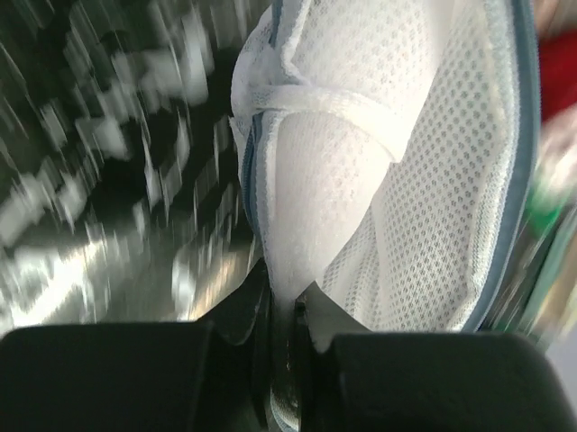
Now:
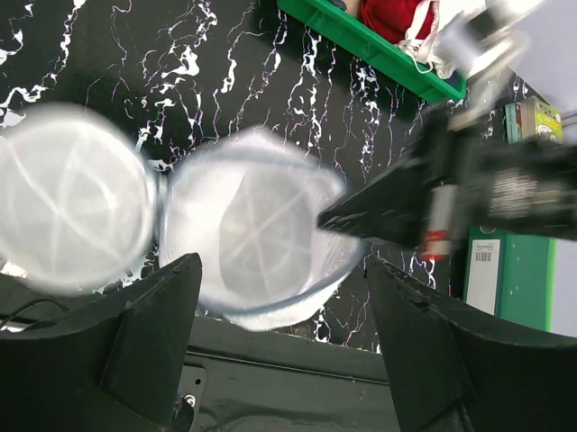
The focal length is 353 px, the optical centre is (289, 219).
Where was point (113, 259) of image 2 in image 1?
out of view
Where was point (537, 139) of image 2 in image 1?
moved
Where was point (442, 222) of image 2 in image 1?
out of view
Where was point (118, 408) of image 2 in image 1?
on the gripper
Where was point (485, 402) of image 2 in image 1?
on the gripper
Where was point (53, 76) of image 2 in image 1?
out of view
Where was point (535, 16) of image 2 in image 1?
out of view
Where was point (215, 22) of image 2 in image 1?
out of view
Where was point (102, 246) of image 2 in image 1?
out of view
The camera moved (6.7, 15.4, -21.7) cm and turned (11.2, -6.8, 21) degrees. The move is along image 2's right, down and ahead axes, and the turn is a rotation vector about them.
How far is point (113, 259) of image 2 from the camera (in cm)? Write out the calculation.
Match in image 1: out of view, so can't triangulate
Depth by eye ≈ 36.6 cm
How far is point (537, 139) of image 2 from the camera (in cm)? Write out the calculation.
Match in image 1: it moved, so can't triangulate
Depth by eye ≈ 22.8 cm
